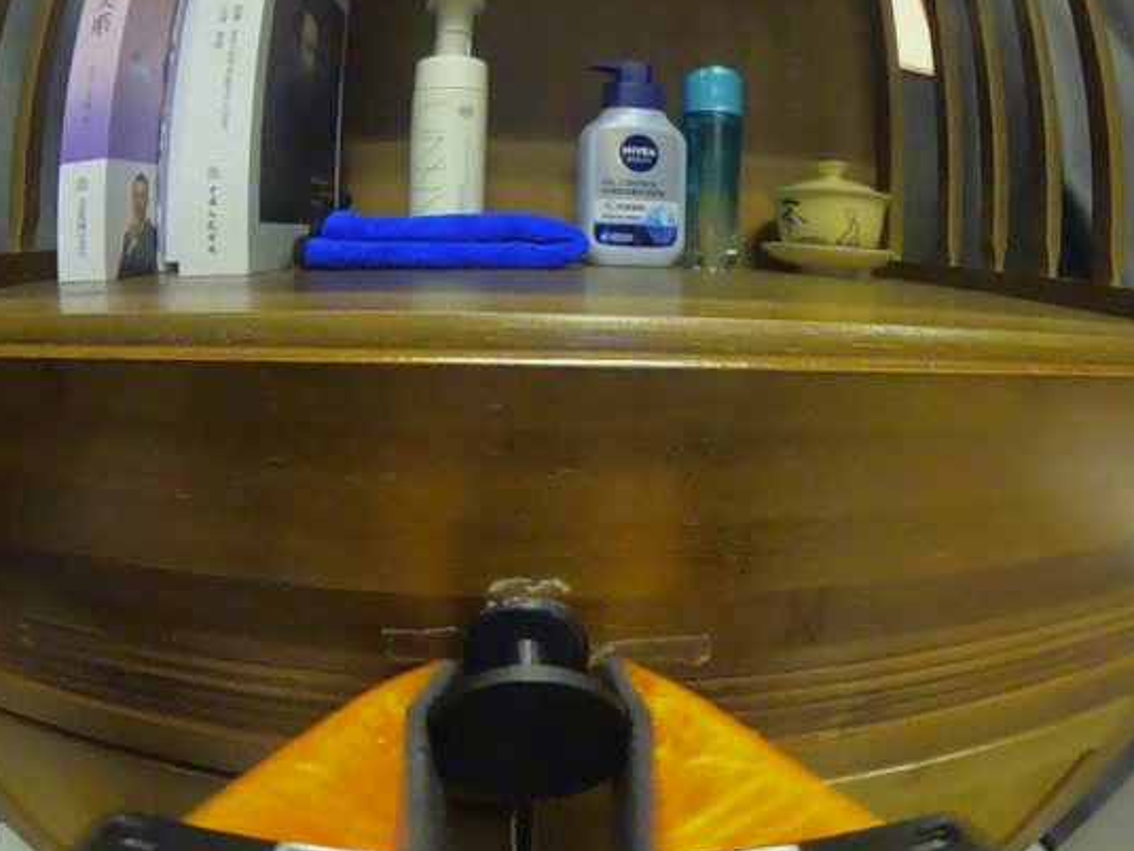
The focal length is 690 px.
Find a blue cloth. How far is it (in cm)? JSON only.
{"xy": [489, 240], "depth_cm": 31.2}
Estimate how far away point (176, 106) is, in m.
0.278
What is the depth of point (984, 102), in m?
0.309
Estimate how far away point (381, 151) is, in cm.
43.6
